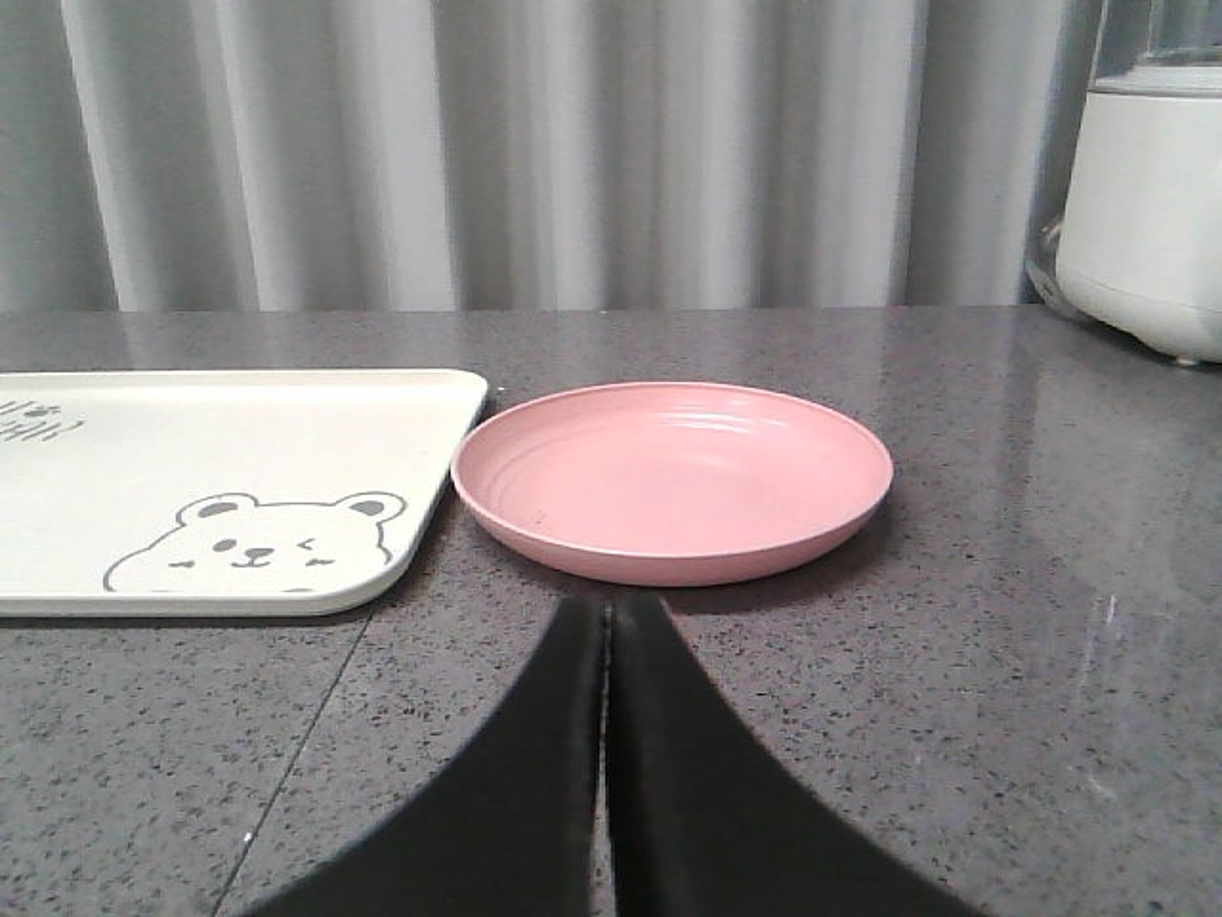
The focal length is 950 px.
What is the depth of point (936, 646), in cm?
33.3
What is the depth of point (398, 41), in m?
0.729
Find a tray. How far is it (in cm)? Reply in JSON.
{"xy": [212, 478], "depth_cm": 46.8}
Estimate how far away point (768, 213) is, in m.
0.786
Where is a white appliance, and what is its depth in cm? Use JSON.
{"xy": [1154, 182], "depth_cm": 58.2}
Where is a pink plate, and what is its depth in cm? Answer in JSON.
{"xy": [674, 474], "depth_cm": 45.5}
